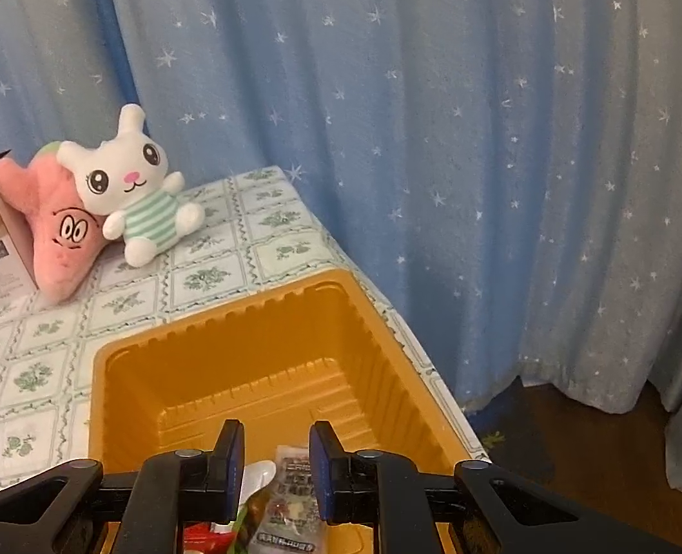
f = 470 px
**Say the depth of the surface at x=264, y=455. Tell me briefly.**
Around 13.0 inches.

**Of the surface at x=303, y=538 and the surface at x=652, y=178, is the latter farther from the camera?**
yes

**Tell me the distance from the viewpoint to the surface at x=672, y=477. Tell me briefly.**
Approximately 37.4 inches.

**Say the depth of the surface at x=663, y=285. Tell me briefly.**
Depth: 34.8 inches.

